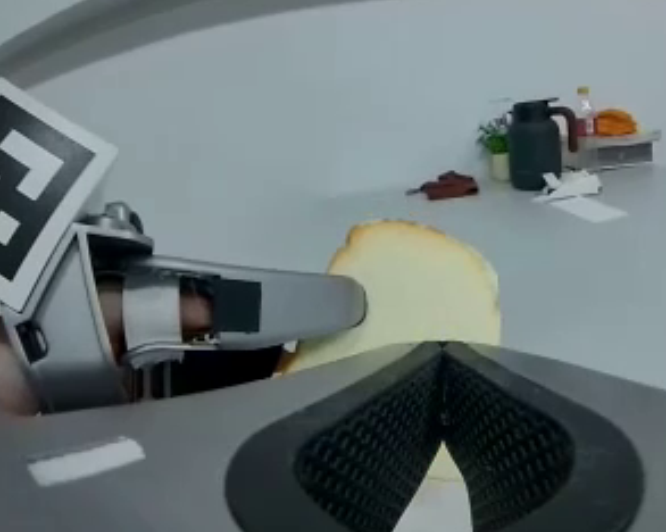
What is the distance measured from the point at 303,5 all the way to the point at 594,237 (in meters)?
0.960

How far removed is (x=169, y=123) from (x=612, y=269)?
1.226m

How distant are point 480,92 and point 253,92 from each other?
0.677 meters

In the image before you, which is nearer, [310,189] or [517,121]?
[517,121]

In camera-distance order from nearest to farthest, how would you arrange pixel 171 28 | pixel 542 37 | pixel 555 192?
pixel 555 192 → pixel 542 37 → pixel 171 28

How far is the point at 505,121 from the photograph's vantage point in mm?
766

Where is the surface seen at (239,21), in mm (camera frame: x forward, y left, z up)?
(885, 325, 691)

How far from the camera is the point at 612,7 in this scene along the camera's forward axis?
59.6 cm

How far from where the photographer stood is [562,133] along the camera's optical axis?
63.1cm

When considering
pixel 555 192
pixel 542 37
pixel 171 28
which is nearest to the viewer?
pixel 555 192

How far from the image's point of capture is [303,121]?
96.3cm

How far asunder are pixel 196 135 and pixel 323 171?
0.429 m

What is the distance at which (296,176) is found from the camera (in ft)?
3.391

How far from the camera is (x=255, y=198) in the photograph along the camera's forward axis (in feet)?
3.584

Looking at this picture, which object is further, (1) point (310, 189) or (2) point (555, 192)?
(1) point (310, 189)

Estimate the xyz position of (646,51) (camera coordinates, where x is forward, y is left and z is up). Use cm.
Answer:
(61.9, -95.3, 62.9)

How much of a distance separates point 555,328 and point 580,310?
4.1cm

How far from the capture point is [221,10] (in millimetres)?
883

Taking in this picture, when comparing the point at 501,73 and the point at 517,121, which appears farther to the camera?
the point at 501,73

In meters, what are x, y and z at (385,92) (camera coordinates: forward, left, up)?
(0.876, -0.128, 0.482)

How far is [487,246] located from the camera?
49.3cm

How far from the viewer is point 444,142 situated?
89.7cm

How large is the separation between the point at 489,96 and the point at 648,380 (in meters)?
0.868
